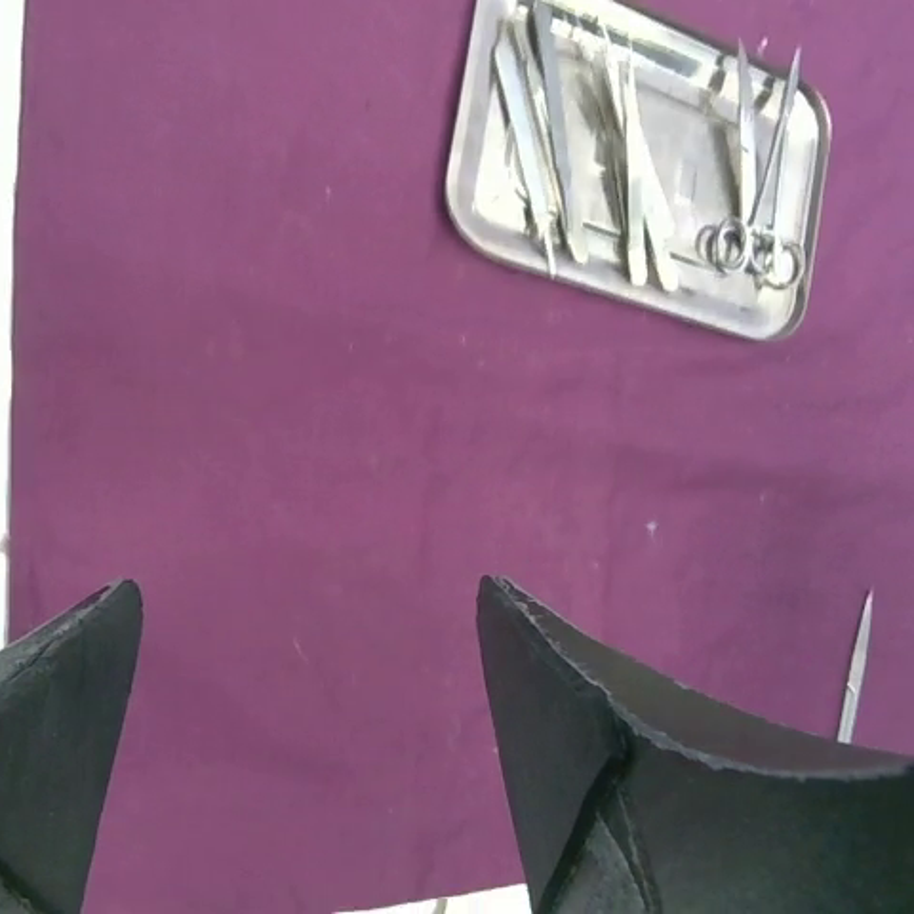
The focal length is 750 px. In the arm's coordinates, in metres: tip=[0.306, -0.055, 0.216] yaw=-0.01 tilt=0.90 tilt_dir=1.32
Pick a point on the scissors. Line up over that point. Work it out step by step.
Scissors: pixel (743, 246)
Spot straight below the gripper: (199, 523)
Error right in the image ≈ 0.317 m
Error up in the image ≈ 0.162 m
Image right, in the arm's axes = (cos(yaw), sin(yaw)) = (cos(-0.01), sin(-0.01)) = (1.000, -0.010)
Image up, in the arm's axes = (-sin(yaw), cos(yaw)) = (0.010, 1.000)
Move = error right · image right + error up · image up = 0.317 · (1.000, -0.010) + 0.162 · (0.010, 1.000) = (0.319, 0.159) m
Target = tip + move = (0.306, -0.055) + (0.319, 0.159) = (0.625, 0.104) m
Length of the move = √(0.319² + 0.159²) = 0.356 m
Already lined up (within 0.02 m)? 0.356 ≥ 0.02, so no
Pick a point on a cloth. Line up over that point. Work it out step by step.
Cloth: pixel (303, 417)
Spot straight below the gripper: (199, 523)
Error right in the image ≈ 0.048 m
Error up in the image ≈ 0.050 m
Image right, in the arm's axes = (cos(yaw), sin(yaw)) = (cos(-0.01), sin(-0.01)) = (1.000, -0.010)
Image up, in the arm's axes = (-sin(yaw), cos(yaw)) = (0.010, 1.000)
Move = error right · image right + error up · image up = 0.048 · (1.000, -0.010) + 0.050 · (0.010, 1.000) = (0.049, 0.050) m
Target = tip + move = (0.306, -0.055) + (0.049, 0.050) = (0.355, -0.005) m
Length of the move = √(0.049² + 0.050²) = 0.070 m
Already lined up (within 0.02 m)? 0.070 ≥ 0.02, so no
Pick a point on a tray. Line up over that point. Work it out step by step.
Tray: pixel (684, 71)
Spot straight below the gripper: (199, 523)
Error right in the image ≈ 0.274 m
Error up in the image ≈ 0.261 m
Image right, in the arm's axes = (cos(yaw), sin(yaw)) = (cos(-0.01), sin(-0.01)) = (1.000, -0.010)
Image up, in the arm's axes = (-sin(yaw), cos(yaw)) = (0.010, 1.000)
Move = error right · image right + error up · image up = 0.274 · (1.000, -0.010) + 0.261 · (0.010, 1.000) = (0.277, 0.258) m
Target = tip + move = (0.306, -0.055) + (0.277, 0.258) = (0.583, 0.203) m
Length of the move = √(0.277² + 0.258²) = 0.379 m
Already lined up (within 0.02 m)? 0.379 ≥ 0.02, so no
